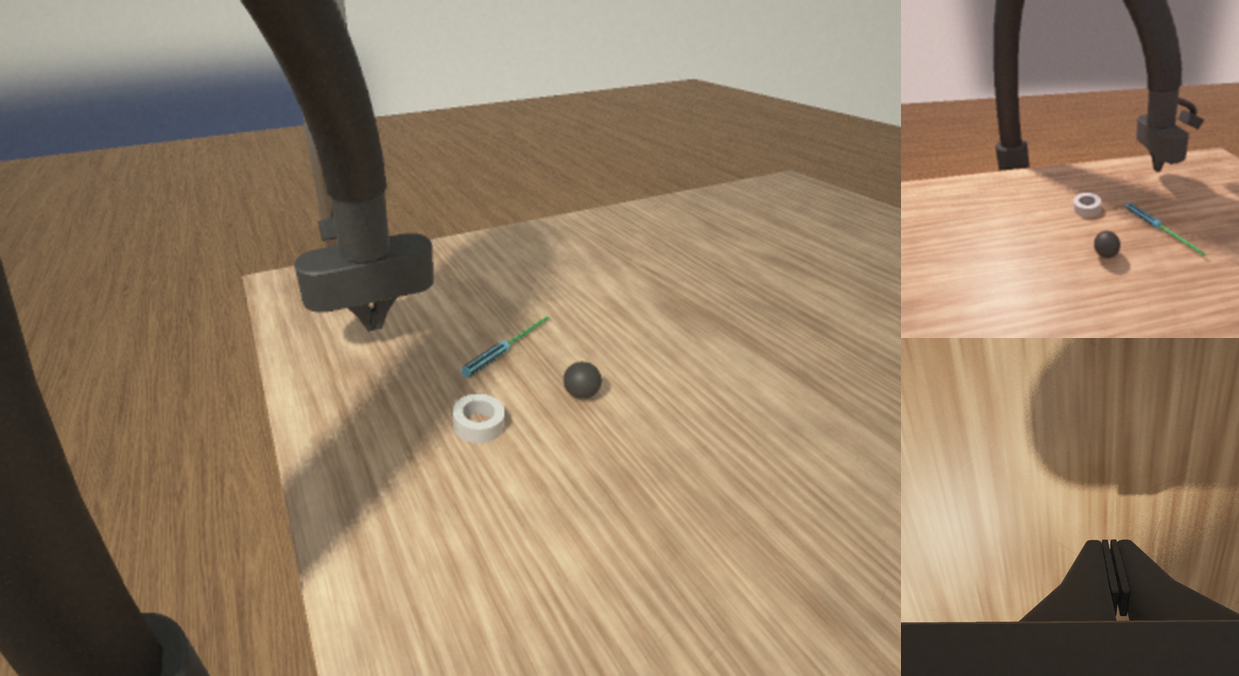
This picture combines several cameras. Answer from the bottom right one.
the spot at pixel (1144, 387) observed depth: 11.1 cm.
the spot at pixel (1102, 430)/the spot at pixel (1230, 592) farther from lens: The spot at pixel (1230, 592).
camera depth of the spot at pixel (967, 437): 11.8 cm.
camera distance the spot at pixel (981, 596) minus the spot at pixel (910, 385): 4.6 cm.
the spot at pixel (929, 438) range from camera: 11.8 cm.
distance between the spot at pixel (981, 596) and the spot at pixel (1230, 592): 14.1 cm.
